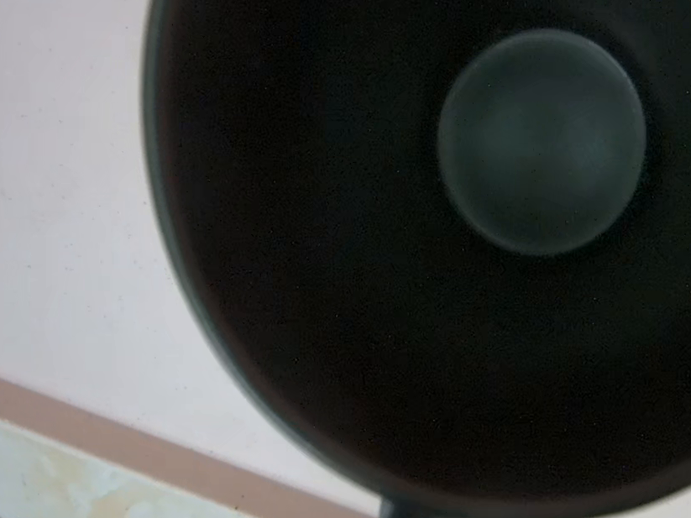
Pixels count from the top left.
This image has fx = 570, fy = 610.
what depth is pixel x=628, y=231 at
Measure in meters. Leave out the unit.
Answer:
0.128
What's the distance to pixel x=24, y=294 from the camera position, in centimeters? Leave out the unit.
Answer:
22.3
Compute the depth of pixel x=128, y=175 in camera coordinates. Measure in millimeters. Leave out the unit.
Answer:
201
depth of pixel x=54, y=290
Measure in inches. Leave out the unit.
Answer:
8.6
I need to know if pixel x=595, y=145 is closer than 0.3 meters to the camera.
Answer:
Yep.
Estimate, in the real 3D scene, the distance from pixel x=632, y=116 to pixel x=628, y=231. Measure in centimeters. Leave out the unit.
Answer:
2.8
